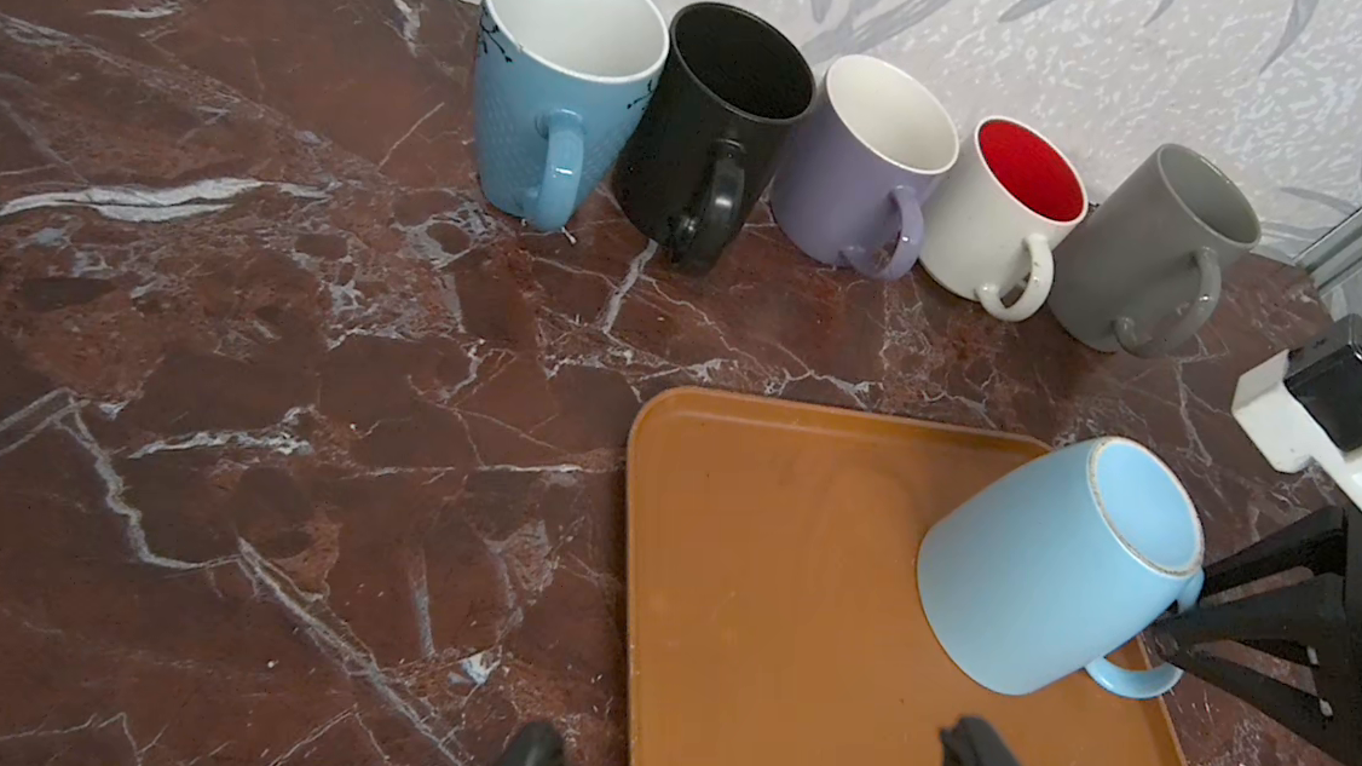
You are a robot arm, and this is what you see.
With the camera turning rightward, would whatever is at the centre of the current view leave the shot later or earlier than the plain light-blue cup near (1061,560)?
Earlier
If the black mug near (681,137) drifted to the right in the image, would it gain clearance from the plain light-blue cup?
No
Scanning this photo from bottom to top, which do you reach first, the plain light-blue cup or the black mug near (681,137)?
The plain light-blue cup
